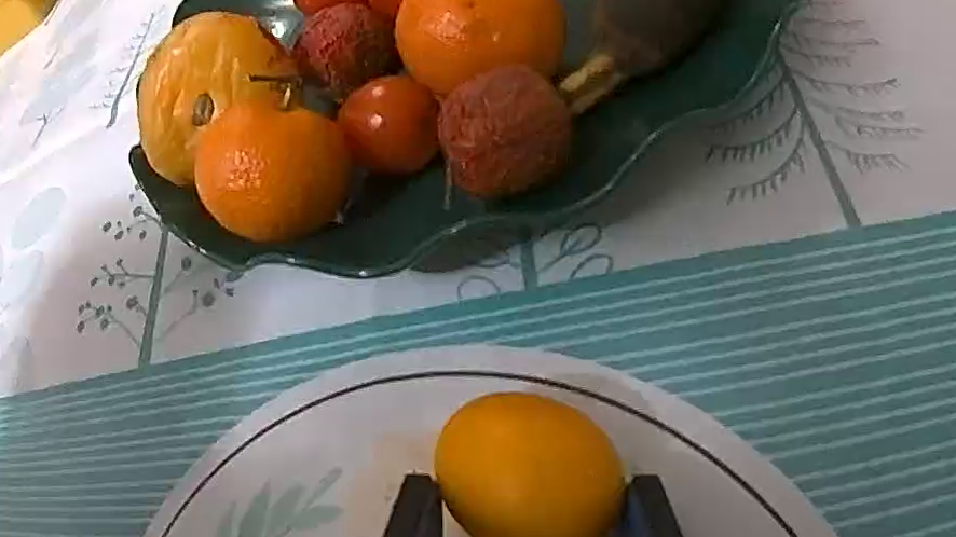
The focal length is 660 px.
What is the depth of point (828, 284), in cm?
14.1
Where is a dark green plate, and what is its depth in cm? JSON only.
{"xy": [398, 219], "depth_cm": 16.3}
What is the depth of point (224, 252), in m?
0.160
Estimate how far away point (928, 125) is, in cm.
15.0
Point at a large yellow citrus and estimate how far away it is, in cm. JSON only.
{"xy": [524, 467], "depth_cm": 11.2}
